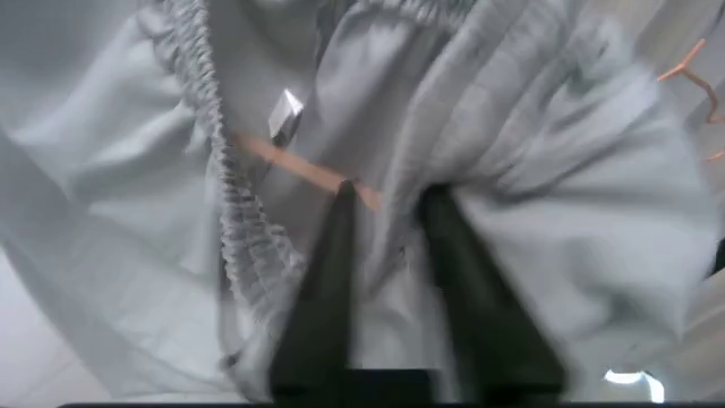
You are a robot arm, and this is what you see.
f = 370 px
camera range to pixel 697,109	0.83 meters
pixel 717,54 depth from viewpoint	0.75 meters
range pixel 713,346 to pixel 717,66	0.84 meters
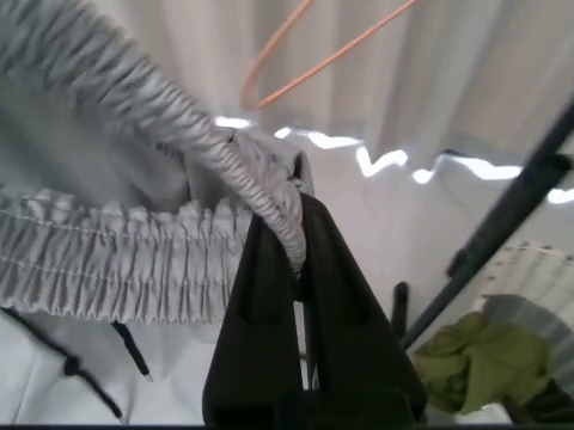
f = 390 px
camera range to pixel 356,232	1.24 meters
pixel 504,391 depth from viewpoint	0.55 meters
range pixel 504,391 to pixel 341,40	0.96 meters
